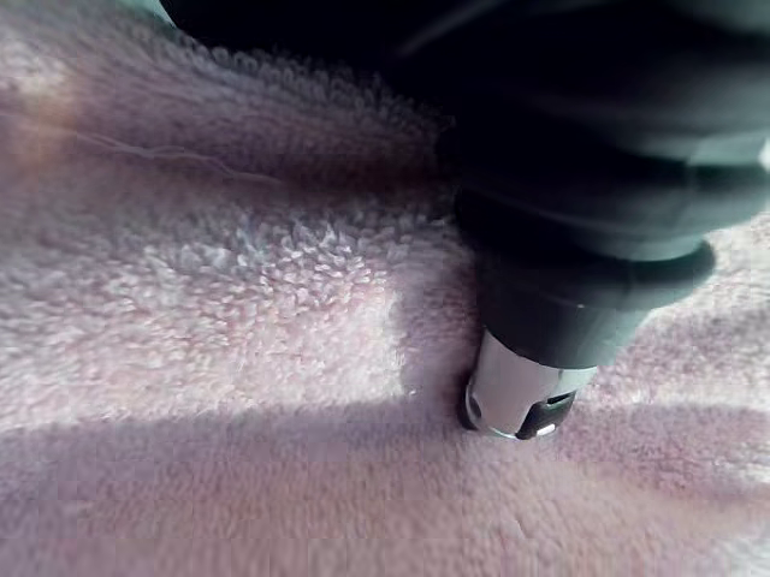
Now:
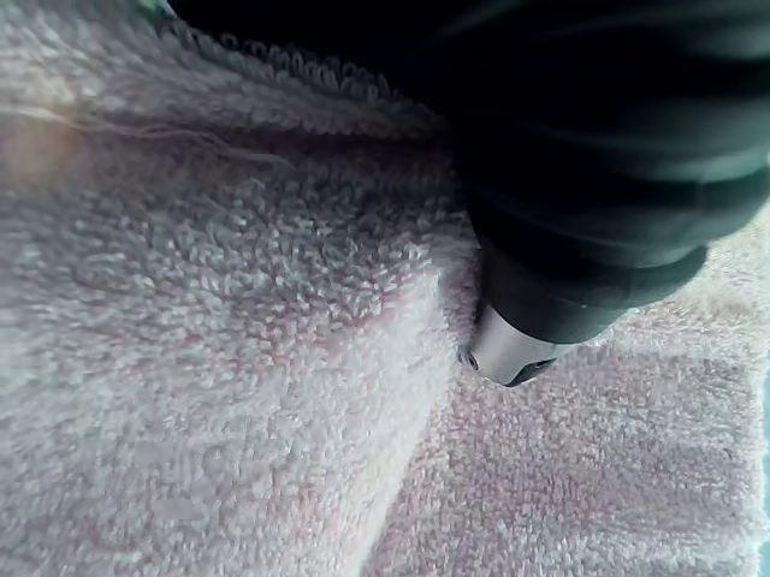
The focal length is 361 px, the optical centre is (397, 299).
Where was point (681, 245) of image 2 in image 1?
on the gripper
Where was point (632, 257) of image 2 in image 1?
on the gripper
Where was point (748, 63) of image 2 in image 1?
on the gripper
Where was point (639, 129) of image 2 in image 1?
on the gripper
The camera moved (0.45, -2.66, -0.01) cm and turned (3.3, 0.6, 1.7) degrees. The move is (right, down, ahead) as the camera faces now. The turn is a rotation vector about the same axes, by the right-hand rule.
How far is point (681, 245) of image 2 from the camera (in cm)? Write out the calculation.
Same point in image 1: it moves with the camera, so can't triangulate
Estimated depth ≈ 6.5 cm
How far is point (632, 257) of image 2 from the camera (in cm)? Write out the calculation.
Same point in image 1: it moves with the camera, so can't triangulate
Estimated depth ≈ 6.8 cm
